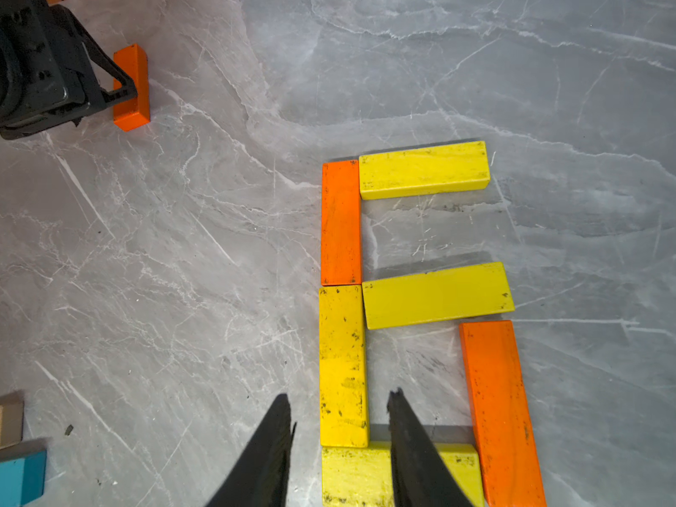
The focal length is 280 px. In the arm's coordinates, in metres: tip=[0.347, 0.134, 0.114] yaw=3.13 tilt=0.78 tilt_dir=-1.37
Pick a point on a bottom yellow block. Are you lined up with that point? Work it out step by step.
Bottom yellow block: pixel (355, 470)
Spot straight below the gripper: (372, 375)
Gap right in the image ~ -0.009 m
Gap up in the image ~ -0.048 m
Image right, in the arm's axes = (cos(yaw), sin(yaw)) = (cos(3.13), sin(3.13)) = (-1.000, 0.012)
Image up, in the arm's axes = (-sin(yaw), cos(yaw)) = (-0.012, -1.000)
Move = gap right * image right + gap up * image up = -0.009 * (-1.000, 0.012) + (-0.048) * (-0.012, -1.000) = (0.010, 0.048) m
Target = tip + move = (0.347, 0.134) + (0.010, 0.048) = (0.357, 0.182) m
Length of the move = sqrt(0.010**2 + 0.048**2) = 0.049 m
Lined up (within 0.02 m)? 0.049 >= 0.02, so no
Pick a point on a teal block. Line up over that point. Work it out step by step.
Teal block: pixel (6, 483)
Spot straight below the gripper: (372, 375)
Gap right in the image ~ -0.263 m
Gap up in the image ~ -0.073 m
Image right, in the arm's axes = (cos(yaw), sin(yaw)) = (cos(3.13), sin(3.13)) = (-1.000, 0.012)
Image up, in the arm's axes = (-sin(yaw), cos(yaw)) = (-0.012, -1.000)
Move = gap right * image right + gap up * image up = -0.263 * (-1.000, 0.012) + (-0.073) * (-0.012, -1.000) = (0.264, 0.070) m
Target = tip + move = (0.347, 0.134) + (0.264, 0.070) = (0.611, 0.204) m
Length of the move = sqrt(0.264**2 + 0.070**2) = 0.273 m
Lined up already (within 0.02 m)? 0.273 >= 0.02, so no
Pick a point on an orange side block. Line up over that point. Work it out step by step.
Orange side block: pixel (502, 425)
Spot straight below the gripper: (372, 375)
Gap right in the image ~ 0.073 m
Gap up in the image ~ -0.021 m
Image right, in the arm's axes = (cos(yaw), sin(yaw)) = (cos(3.13), sin(3.13)) = (-1.000, 0.012)
Image up, in the arm's axes = (-sin(yaw), cos(yaw)) = (-0.012, -1.000)
Move = gap right * image right + gap up * image up = 0.073 * (-1.000, 0.012) + (-0.021) * (-0.012, -1.000) = (-0.073, 0.022) m
Target = tip + move = (0.347, 0.134) + (-0.073, 0.022) = (0.274, 0.156) m
Length of the move = sqrt((-0.073)**2 + 0.022**2) = 0.076 m
Lined up already (within 0.02 m)? 0.076 >= 0.02, so no
